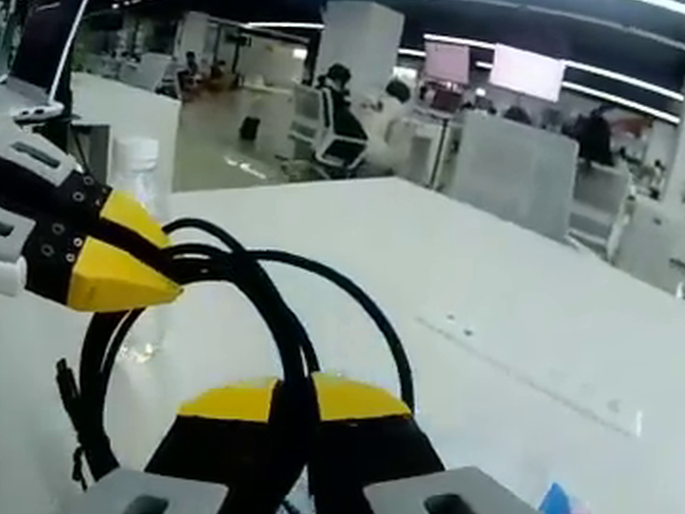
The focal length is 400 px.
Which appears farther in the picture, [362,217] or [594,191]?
[594,191]

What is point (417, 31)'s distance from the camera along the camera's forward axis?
428.4 cm

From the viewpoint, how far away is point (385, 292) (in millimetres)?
503

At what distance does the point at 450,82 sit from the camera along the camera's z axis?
136.86 inches

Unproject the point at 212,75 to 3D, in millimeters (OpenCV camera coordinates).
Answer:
(-1617, -2275, 4524)

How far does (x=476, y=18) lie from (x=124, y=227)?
504.5 cm

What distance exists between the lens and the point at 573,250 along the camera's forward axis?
84.3cm

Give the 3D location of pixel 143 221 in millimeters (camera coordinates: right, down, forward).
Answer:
(-86, -14, 161)

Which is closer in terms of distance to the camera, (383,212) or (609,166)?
(383,212)

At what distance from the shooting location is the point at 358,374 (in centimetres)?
35.3

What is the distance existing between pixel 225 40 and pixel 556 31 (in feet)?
13.582

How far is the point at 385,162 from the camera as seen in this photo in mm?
3541

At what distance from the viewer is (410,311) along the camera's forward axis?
1.550ft

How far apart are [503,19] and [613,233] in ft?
10.099

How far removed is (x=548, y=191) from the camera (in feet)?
4.453

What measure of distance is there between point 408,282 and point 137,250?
42.0cm

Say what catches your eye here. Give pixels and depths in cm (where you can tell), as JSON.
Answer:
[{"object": "bottle", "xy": [141, 191]}, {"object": "bench", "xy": [556, 362], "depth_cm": 42.1}, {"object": "cable", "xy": [271, 305]}]

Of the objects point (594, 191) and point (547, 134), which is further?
point (594, 191)
